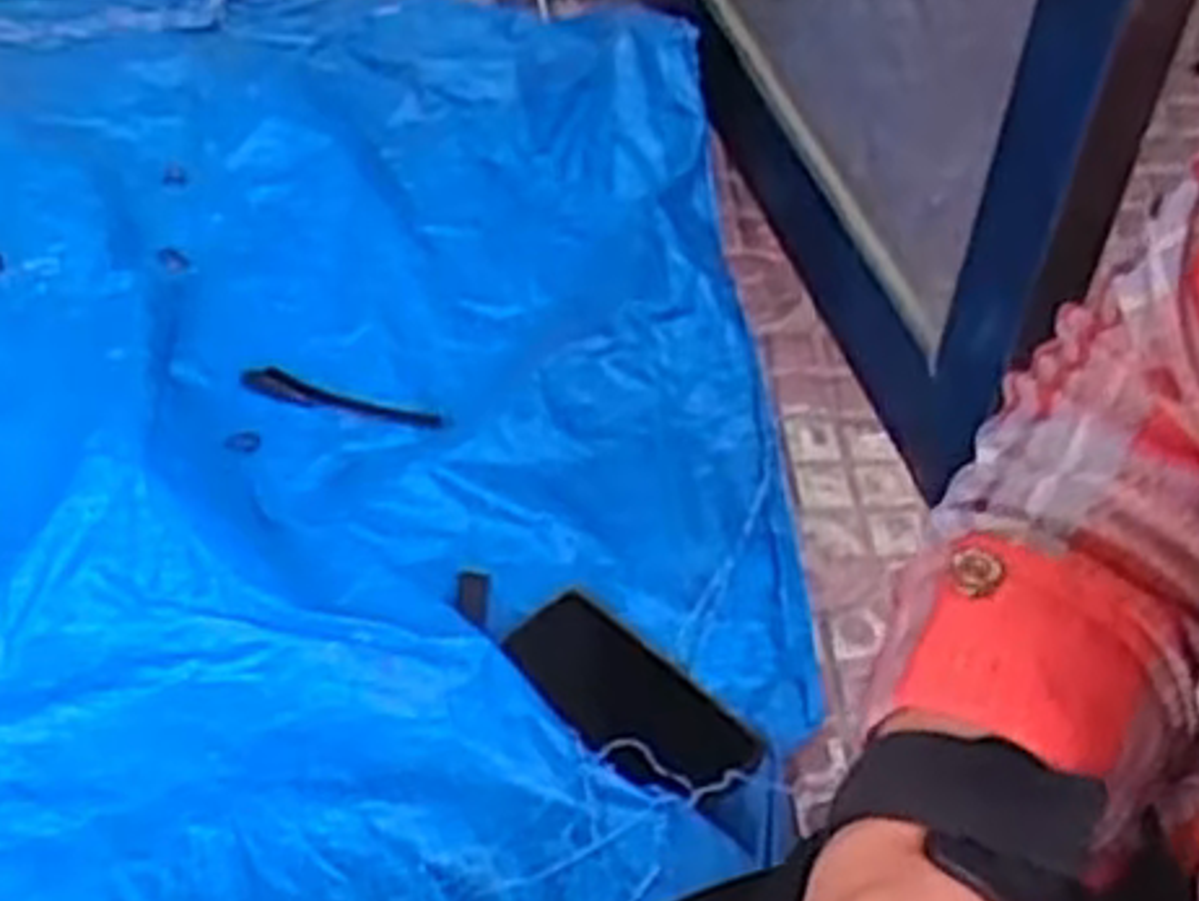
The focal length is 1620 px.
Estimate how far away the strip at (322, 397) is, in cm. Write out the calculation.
Edge pixels: (241, 373), (438, 429)
True size ≈ 13.8 cm
Size in the image = √((438 − 241)² + (429 − 373)²) = 205 px
Distance from the camera = focal length × true size / size in the image = 1620 × 13.8 / 205 = 109.1 cm
